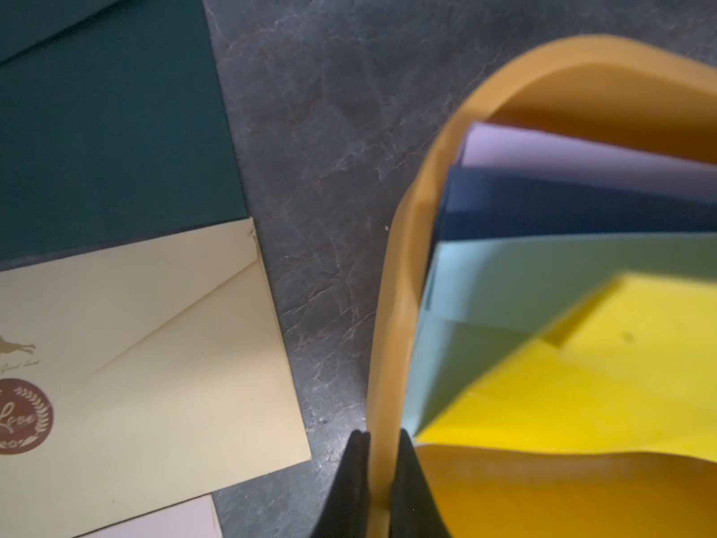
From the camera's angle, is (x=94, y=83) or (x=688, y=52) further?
(x=688, y=52)

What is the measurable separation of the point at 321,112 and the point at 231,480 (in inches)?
6.30

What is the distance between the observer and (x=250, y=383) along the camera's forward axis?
13.9 cm

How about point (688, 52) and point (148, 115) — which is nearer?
point (148, 115)

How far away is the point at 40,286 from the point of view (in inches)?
4.98

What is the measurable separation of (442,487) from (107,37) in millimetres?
222

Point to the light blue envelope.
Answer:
(508, 270)

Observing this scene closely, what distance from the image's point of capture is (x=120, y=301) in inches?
5.12

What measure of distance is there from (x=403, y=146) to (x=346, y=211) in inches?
1.52

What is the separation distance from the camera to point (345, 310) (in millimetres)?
141

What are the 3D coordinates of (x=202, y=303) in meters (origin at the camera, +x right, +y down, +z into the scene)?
(-0.066, 0.014, 0.133)

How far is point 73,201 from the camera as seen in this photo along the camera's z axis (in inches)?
4.93

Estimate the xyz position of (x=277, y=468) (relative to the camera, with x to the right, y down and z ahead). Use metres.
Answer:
(-0.037, 0.087, 0.143)

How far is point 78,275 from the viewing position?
0.419ft

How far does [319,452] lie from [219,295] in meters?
0.083

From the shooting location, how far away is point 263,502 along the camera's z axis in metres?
0.144

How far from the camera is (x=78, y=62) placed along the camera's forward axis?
0.397 ft
